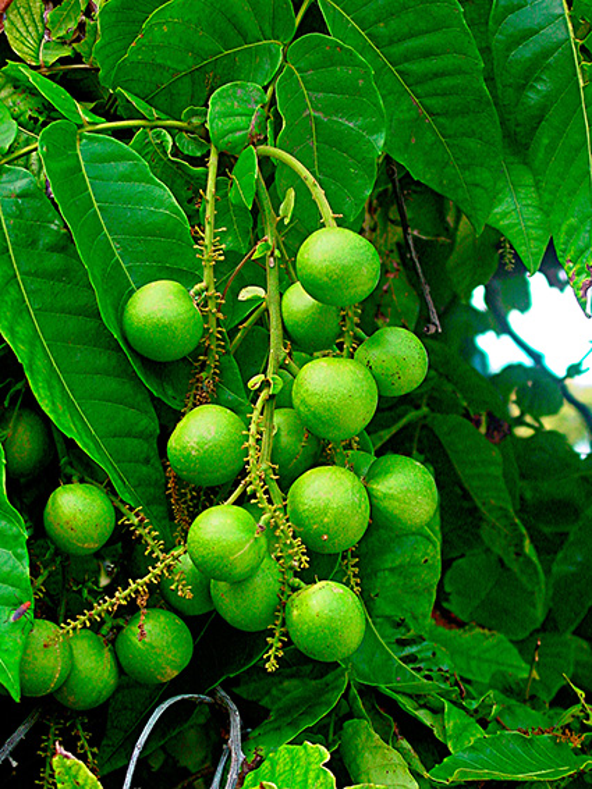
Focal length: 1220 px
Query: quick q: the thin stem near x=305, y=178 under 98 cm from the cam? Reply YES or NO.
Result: YES
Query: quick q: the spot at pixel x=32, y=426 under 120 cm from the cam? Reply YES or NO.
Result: YES
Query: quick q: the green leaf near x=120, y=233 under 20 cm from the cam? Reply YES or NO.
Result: NO
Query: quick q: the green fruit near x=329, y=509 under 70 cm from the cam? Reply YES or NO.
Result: YES
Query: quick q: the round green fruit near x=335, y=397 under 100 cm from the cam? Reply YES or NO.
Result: YES
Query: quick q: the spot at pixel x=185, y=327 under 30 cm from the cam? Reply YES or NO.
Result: NO
